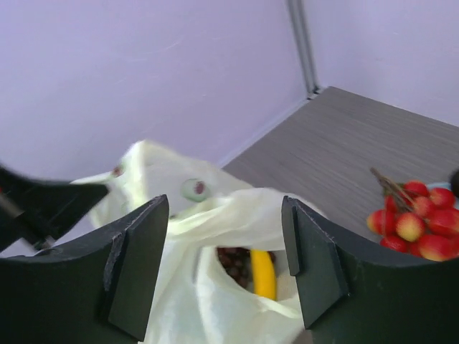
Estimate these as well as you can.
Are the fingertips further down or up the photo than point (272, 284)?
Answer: The fingertips are further up in the photo.
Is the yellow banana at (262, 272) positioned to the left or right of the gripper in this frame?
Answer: Confirmed: right.
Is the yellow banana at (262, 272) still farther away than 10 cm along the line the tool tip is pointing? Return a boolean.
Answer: False
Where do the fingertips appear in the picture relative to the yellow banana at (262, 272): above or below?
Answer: The fingertips appear above the yellow banana at (262, 272) in the picture.
